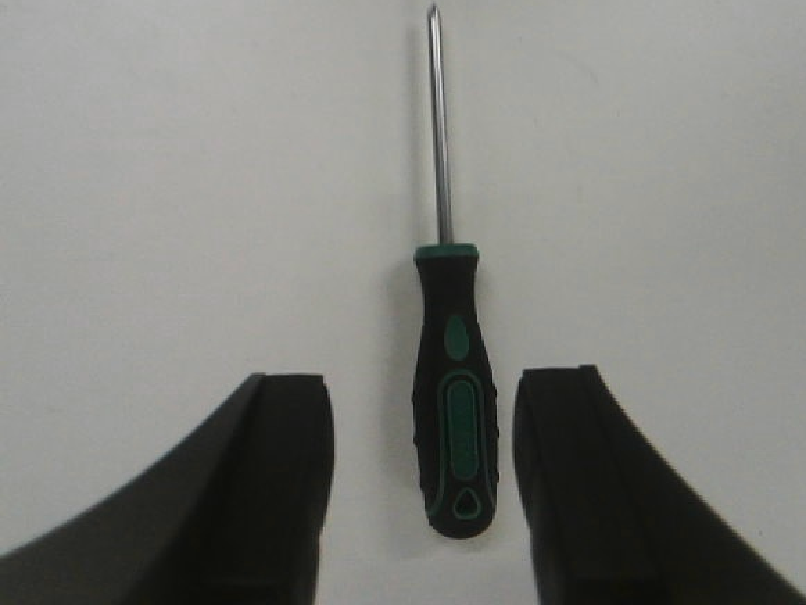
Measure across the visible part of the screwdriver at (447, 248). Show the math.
Physical span ~ 20.9 cm
Edge pixels: (438, 11), (459, 537)
Span in the image = sqrt((459 - 438)**2 + (537 - 11)**2) = 526 px
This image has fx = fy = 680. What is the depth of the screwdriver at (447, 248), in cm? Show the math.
Distance from the camera = focal length * physical span / span in the image = 680 * 20.9 / 526 = 27.0 cm
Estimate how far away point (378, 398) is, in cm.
27.5
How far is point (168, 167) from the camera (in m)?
0.27
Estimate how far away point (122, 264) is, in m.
0.26
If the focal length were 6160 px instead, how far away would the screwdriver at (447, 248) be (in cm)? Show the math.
Distance from the camera = focal length * physical span / span in the image = 6160 * 20.9 / 526 = 244.8 cm
